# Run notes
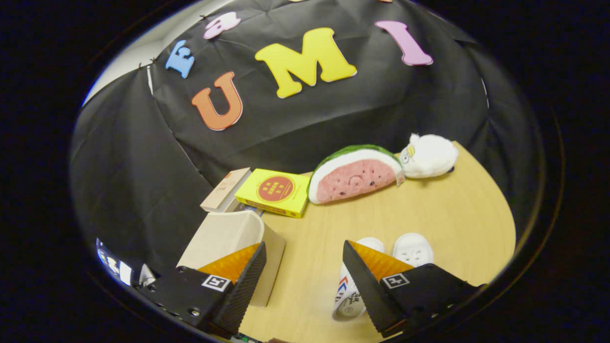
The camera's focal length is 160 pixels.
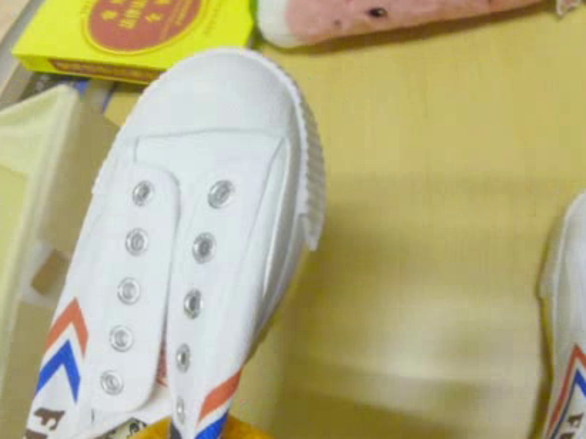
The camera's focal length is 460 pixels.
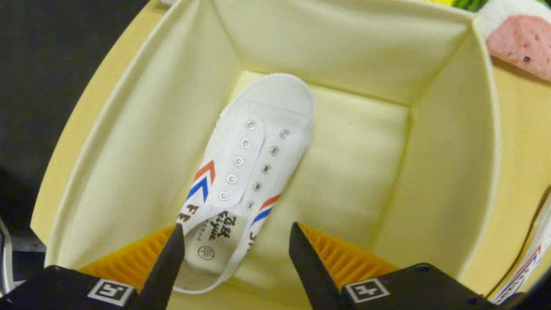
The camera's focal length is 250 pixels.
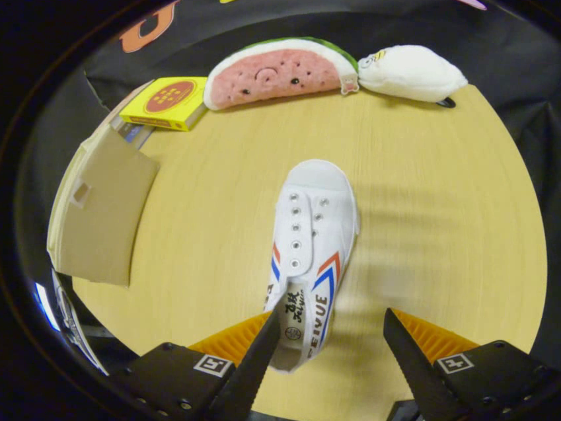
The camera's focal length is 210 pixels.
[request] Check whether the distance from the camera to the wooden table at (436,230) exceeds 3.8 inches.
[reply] Yes.
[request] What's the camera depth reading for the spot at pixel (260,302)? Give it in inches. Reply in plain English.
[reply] Looks like 8.6 inches.
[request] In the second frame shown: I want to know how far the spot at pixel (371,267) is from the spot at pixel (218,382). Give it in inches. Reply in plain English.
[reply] My estimate is 8.9 inches.
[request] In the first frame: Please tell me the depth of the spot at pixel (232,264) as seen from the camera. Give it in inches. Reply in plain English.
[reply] Somewhere near 3.7 inches.
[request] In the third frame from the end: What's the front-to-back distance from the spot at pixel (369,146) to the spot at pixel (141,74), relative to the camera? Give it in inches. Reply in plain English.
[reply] Close to 2.2 inches.
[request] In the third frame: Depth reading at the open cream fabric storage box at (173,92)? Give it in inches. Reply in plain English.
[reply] Somewhere near 6.2 inches.
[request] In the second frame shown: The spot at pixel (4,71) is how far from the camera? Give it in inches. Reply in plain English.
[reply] 17.6 inches from the camera.
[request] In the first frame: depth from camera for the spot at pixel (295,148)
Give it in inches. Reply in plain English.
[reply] Roughly 28.5 inches from the viewpoint.
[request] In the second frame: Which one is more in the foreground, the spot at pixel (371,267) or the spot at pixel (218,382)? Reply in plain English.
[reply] Pretty sure it's the spot at pixel (218,382).
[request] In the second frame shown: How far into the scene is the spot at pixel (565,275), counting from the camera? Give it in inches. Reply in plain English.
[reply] Estimated at 9.6 inches.
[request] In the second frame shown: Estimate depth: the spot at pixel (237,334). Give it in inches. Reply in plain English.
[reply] About 4.4 inches.
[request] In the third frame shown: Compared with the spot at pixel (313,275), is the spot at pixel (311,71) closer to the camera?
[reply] No.
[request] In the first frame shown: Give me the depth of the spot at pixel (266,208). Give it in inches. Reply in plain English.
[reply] Somewhere near 19.7 inches.
